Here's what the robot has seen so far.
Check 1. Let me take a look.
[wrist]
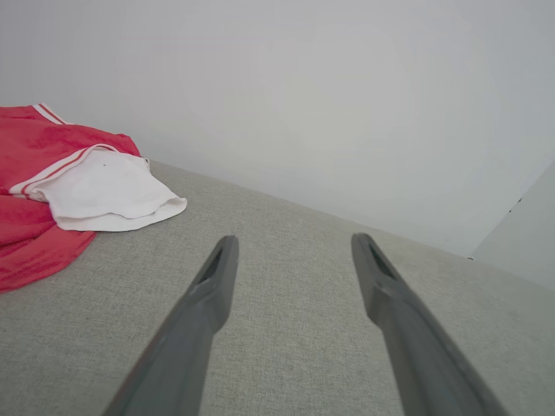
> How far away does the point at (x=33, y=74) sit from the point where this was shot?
50.3 cm
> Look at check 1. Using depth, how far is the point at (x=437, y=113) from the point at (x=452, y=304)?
40.7 cm
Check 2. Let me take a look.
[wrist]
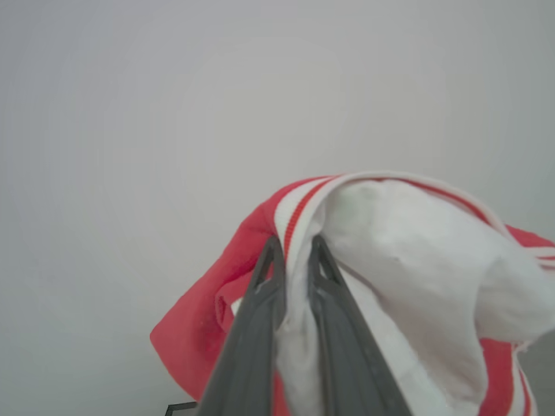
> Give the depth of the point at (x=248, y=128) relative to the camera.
42.0 cm
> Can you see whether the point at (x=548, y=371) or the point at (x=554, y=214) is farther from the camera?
The point at (x=554, y=214)
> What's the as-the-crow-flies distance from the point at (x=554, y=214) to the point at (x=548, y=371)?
24.9 cm
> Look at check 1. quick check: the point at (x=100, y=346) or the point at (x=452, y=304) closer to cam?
The point at (x=100, y=346)
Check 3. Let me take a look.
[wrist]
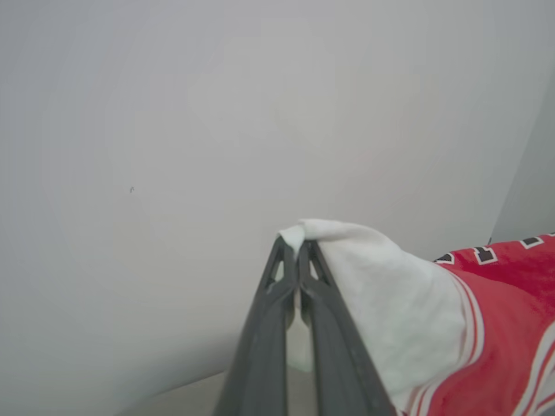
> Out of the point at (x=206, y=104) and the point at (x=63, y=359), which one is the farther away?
The point at (x=63, y=359)
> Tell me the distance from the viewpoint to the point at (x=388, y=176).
54.6 cm
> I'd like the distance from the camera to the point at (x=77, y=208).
42.5 cm
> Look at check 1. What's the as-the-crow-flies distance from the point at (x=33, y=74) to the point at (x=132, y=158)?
34.0 cm
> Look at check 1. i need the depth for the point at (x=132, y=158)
35.6 cm
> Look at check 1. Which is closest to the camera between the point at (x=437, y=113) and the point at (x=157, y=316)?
The point at (x=157, y=316)
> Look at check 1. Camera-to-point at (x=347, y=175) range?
64.2 cm
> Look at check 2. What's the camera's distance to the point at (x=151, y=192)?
47.2 cm
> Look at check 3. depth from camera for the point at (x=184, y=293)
54.8 cm
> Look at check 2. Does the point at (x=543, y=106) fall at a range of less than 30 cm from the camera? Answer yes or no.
No
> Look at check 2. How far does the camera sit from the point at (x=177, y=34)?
37.3 cm
